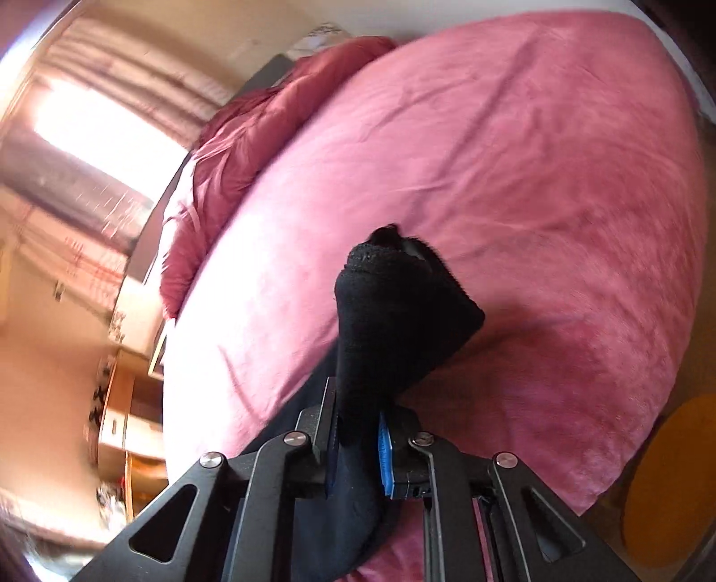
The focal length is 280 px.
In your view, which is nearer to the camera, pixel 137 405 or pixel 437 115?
pixel 437 115

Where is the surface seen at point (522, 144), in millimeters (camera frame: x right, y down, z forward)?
(166, -165, 197)

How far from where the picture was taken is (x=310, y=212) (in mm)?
421

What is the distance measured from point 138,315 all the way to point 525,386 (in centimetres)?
214.7

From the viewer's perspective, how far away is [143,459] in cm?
108.6

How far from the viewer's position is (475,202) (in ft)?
0.707

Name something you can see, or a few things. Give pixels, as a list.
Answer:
- pants [394,314]

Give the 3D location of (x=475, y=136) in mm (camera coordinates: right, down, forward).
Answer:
(137, -199, 243)

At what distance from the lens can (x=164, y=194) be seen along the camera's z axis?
130.4 cm

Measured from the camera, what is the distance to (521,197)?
18.4cm

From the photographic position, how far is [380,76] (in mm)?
566

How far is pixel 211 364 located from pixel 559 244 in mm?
551

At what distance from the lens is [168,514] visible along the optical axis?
0.141 feet

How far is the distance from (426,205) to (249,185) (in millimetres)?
915

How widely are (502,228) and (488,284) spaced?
0.169 ft

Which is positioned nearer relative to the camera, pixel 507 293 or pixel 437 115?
pixel 507 293

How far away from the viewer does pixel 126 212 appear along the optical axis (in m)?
1.287

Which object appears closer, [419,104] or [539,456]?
[539,456]
